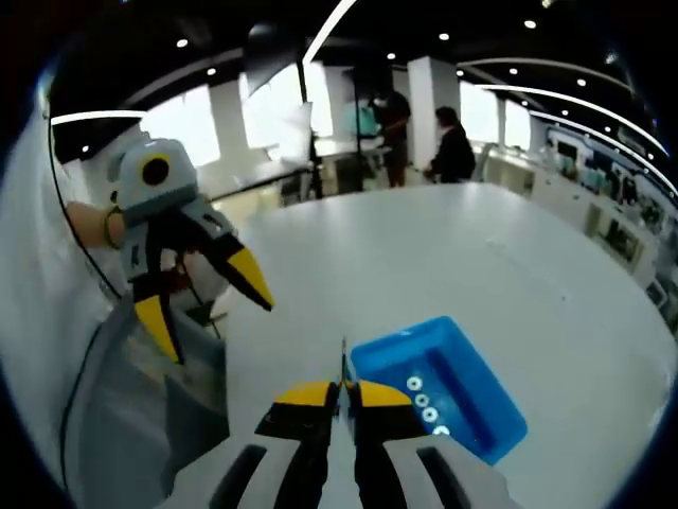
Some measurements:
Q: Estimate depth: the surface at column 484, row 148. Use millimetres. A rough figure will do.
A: approx. 1289 mm
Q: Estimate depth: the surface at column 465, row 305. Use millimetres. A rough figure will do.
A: approx. 313 mm
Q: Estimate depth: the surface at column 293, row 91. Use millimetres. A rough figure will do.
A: approx. 2907 mm
